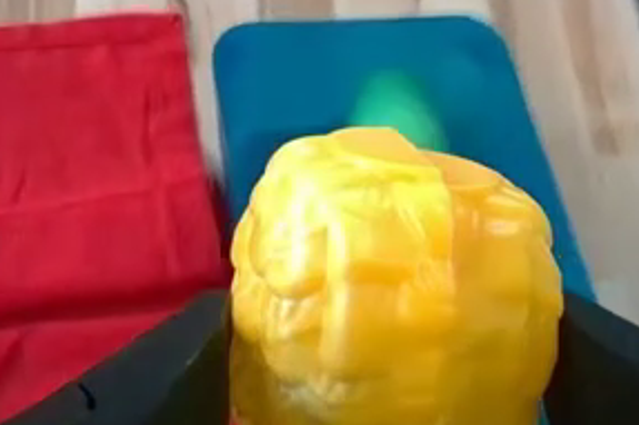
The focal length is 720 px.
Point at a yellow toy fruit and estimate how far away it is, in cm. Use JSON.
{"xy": [399, 303], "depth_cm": 8.4}
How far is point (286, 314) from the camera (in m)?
0.088
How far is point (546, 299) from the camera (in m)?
0.094
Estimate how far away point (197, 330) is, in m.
0.089
